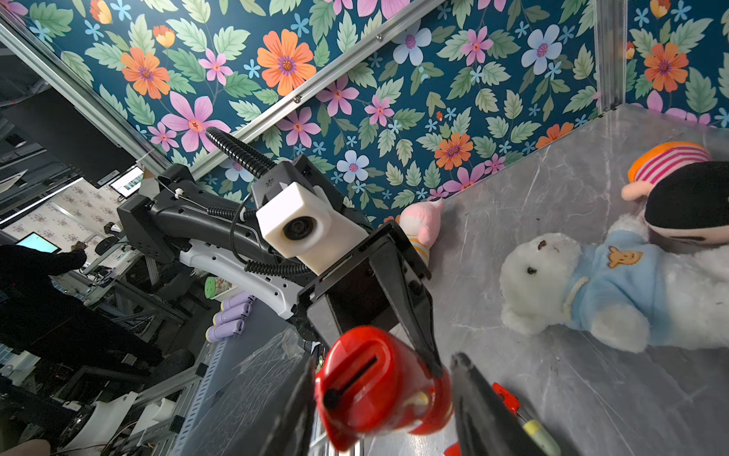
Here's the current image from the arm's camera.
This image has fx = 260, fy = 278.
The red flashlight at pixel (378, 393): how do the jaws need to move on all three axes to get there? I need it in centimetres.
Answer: right: 0.0 centimetres; down: 0.2 centimetres; back: 0.7 centimetres
